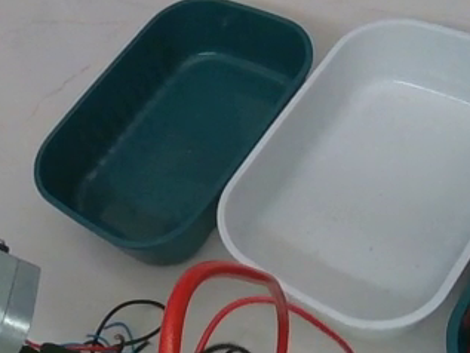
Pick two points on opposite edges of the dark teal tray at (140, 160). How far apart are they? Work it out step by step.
Real span ≈ 24.0 cm
Edge pixels: (99, 233), (239, 4)
Span in pixels = √((239 - 99)² + (233 - 4)²) = 268 px
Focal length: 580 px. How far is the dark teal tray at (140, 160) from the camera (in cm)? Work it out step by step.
Distance = focal length · real span / span in pixels = 580 · 24.0 / 268 = 51.9 cm
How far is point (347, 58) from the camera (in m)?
0.47
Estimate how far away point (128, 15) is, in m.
0.65
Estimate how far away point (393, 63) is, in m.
0.49
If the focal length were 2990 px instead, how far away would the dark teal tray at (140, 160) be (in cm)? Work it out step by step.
Distance = focal length · real span / span in pixels = 2990 · 24.0 / 268 = 267.8 cm
